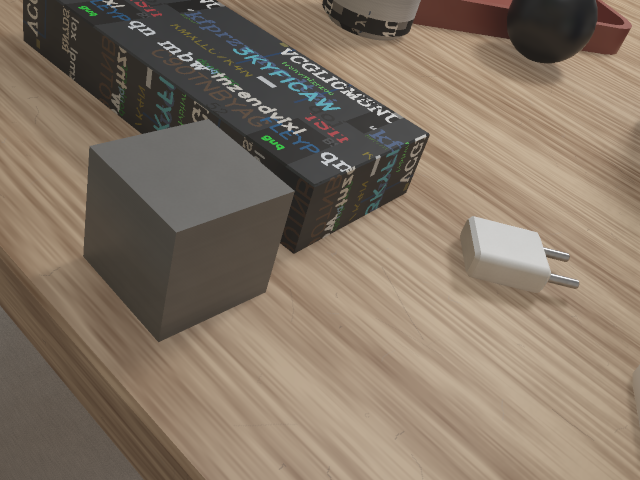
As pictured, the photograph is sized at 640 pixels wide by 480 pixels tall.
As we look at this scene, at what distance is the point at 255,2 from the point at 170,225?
13.04 inches

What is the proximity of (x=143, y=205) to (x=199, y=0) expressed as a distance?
20.2 cm

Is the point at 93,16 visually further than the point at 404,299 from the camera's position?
Yes

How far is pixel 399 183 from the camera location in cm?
32.8

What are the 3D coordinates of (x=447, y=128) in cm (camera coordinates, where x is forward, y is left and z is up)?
(41.3, -7.7, 6.7)

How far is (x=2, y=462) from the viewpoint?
1.050 meters

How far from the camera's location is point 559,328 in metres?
0.292

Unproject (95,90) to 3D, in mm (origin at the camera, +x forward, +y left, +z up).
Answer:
(335, 110, 73)

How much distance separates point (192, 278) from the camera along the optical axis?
22.2cm

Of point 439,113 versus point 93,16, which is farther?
point 439,113

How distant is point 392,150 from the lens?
300 mm

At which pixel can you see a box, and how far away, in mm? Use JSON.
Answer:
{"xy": [241, 94], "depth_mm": 303}

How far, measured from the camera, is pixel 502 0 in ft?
2.117

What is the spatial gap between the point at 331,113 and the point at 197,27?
9.0 cm

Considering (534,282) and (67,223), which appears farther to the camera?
(534,282)

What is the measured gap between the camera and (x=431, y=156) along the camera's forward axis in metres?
0.380

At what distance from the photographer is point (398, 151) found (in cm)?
30.5

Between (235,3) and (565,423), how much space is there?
35.9 centimetres
